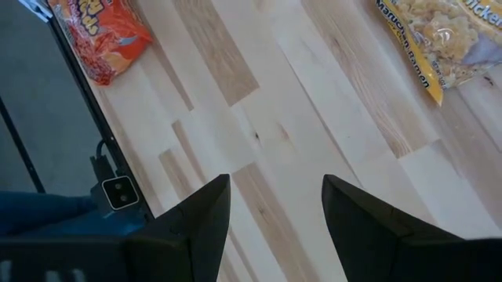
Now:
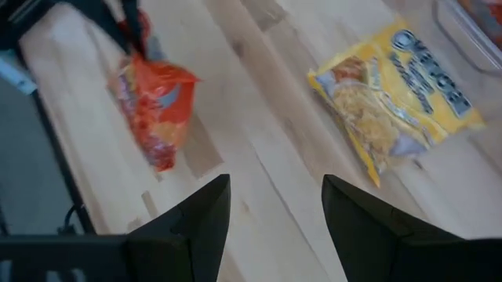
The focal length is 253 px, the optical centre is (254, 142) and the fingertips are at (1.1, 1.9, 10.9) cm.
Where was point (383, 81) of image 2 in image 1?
out of view
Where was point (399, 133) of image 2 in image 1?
[478, 37]
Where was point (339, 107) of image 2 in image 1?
[402, 11]
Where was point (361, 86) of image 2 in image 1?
out of view
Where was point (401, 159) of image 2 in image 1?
[475, 70]
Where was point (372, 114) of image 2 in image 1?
[446, 16]
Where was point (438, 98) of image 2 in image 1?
out of view
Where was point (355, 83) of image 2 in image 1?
out of view
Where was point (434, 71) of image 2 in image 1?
out of view
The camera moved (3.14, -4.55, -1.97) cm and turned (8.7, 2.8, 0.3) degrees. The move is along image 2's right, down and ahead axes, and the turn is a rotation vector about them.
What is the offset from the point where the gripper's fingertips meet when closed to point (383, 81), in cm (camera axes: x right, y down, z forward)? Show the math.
Same point in image 1: out of view, so can't triangulate
Estimated depth: about 24.6 cm
Right of the camera: about 12.7 cm
Down from the camera: about -6.0 cm
Offset = (right, down, depth) - fingertips = (12.7, -6.0, 24.6) - (1.1, 1.9, 10.9) = (11.6, -7.9, 13.7) cm
Between the fingers? no
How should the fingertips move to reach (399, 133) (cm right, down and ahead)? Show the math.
Same point in image 1: (478, 37)
Lens distortion: small
Without the rotation = (478, 37) rotated by (-8.7, -2.8, -0.3) degrees = (447, 82)
Parallax in y = 82 - 133 = -51 px
Pixels from centre = 82 - 142 = -60 px
Depth = (focal length * move down - pixels from centre * move ahead) / parallax = (253 * (-4.55) - (-60) * (-1.97)) / (-51) = (-1151.15 - 118.2) / (-51) = -1269.35 / (-51) = 24.9 cm
Right of the camera = (x - centre x) * depth / focal length = (399 - 254) * 24.9 / 253 = 14.3 cm
Down from the camera = (y - centre y) * depth / focal length = (133 - 142) * 24.9 / 253 = -0.9 cm
Offset = (right, down, depth) - fingertips = (14.3, -0.9, 24.9) - (1.1, 1.9, 10.9) = (13.2, -2.8, 14.0) cm
Between the fingers? no
